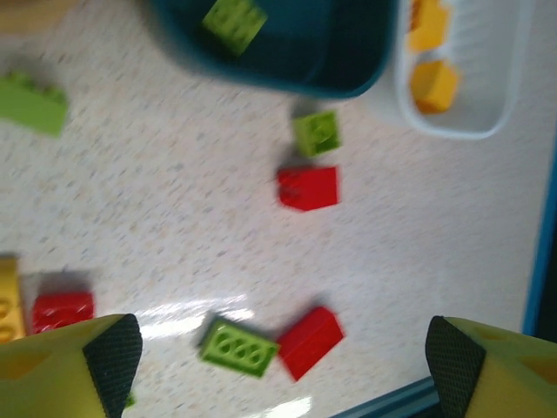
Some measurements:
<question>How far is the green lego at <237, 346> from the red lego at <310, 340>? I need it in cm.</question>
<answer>6.6</answer>
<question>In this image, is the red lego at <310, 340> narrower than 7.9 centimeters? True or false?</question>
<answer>True</answer>
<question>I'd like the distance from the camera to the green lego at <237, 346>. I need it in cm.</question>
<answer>27.3</answer>
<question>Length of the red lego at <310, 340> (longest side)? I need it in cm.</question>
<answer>6.2</answer>
